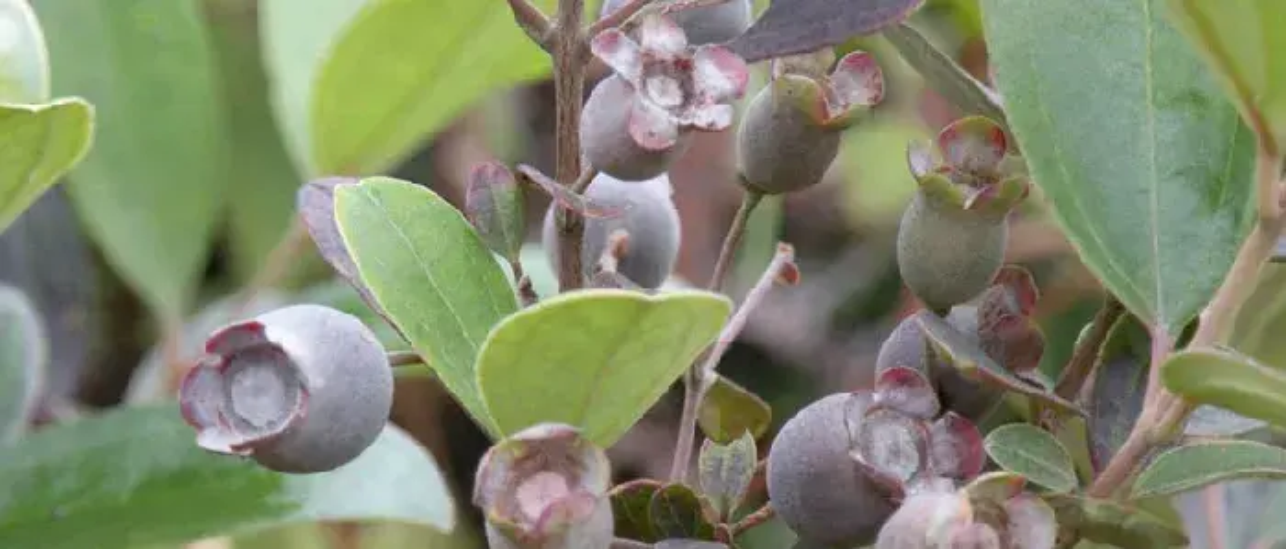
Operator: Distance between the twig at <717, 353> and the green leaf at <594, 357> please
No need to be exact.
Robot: Approximately 0.03 m
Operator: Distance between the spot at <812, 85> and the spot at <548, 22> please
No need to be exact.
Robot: Approximately 0.02 m
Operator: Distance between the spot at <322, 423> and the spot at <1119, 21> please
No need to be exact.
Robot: Approximately 0.06 m
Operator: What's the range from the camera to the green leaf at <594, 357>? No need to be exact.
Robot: Approximately 0.14 m
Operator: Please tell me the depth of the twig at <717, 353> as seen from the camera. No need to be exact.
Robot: Approximately 0.17 m
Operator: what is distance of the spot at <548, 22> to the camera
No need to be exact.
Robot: Approximately 0.16 m
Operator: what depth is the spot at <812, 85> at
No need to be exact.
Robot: Approximately 0.15 m
